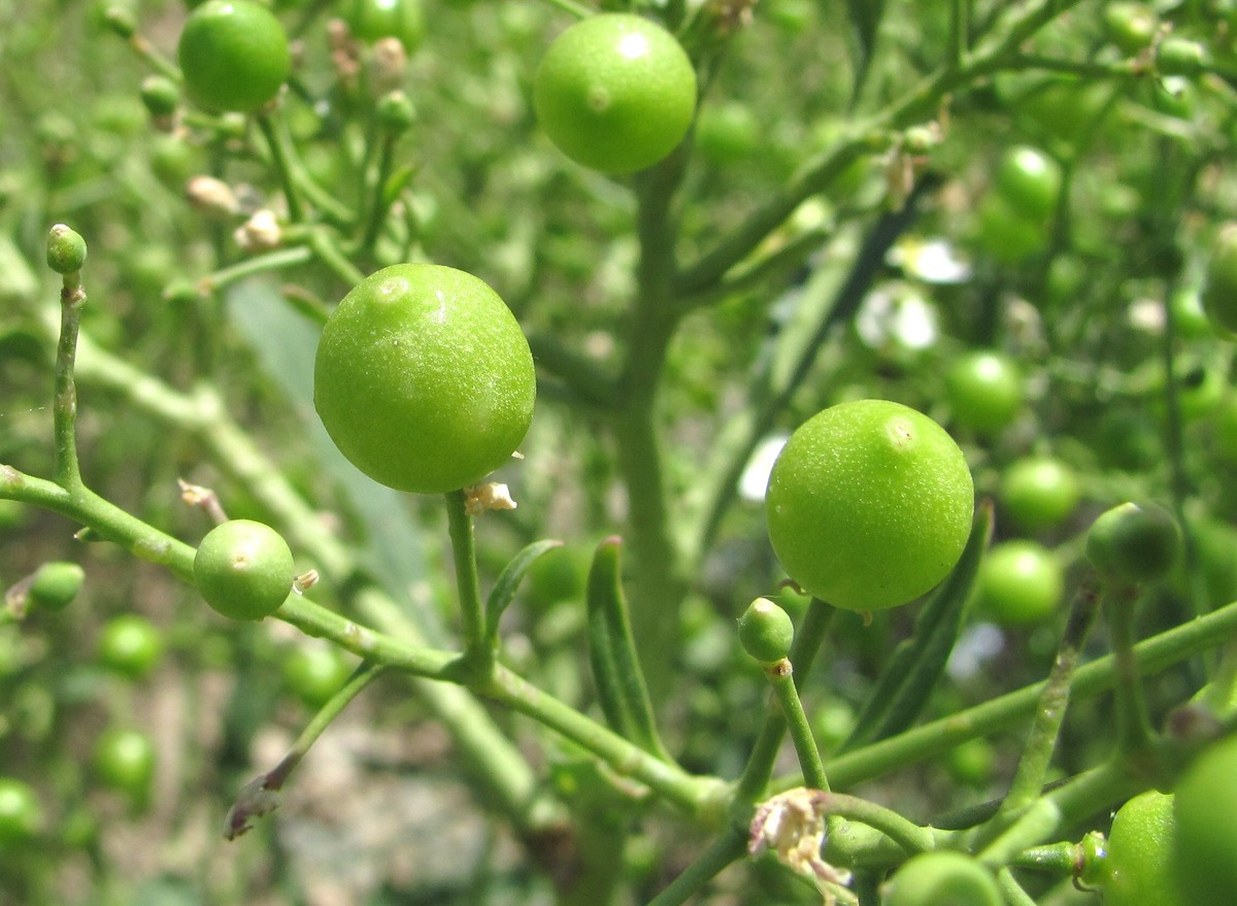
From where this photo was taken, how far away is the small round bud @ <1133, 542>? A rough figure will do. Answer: ~2 inches.
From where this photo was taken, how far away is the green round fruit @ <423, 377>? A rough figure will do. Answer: ~3 inches.
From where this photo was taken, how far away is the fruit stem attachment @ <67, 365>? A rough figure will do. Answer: ~3 inches.
